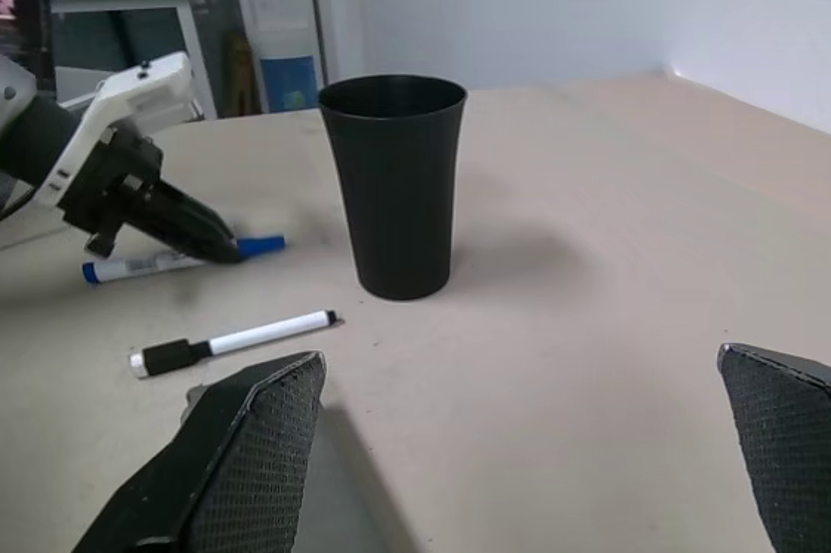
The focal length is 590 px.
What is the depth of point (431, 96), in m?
0.348
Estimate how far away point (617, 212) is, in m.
0.462
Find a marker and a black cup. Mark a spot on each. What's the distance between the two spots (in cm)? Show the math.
Marker: pixel (179, 354), depth ≈ 30.4 cm
Black cup: pixel (392, 231), depth ≈ 33.4 cm
Offset in the image plane ≈ 12.8 cm
Depth offset = 33.4 - 30.4 = 3.0 cm
Straight-line distance = √(offset in the image plane² + depth offset²) = √(12.8² + 3.0²) = 13.1 cm
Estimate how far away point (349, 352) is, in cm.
32.2
